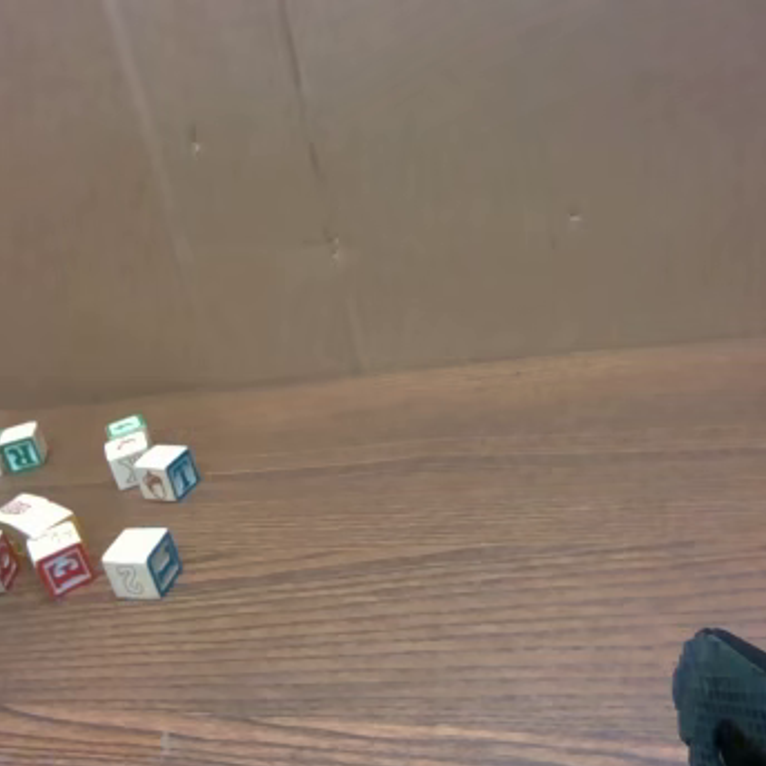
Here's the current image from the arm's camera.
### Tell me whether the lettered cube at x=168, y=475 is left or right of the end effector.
Left, as far as I can tell.

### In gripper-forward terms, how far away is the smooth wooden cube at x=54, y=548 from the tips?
Around 28.8 cm forward.

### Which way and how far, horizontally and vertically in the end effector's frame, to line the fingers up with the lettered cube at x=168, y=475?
Shift 11.8 cm left and 18.9 cm down.

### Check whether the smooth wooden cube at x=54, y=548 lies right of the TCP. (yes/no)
no

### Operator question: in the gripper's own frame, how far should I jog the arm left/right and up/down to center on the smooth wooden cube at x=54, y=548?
Move 17.1 cm left and 19.5 cm down.

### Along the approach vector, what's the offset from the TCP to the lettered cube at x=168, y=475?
Something like 36.7 cm.

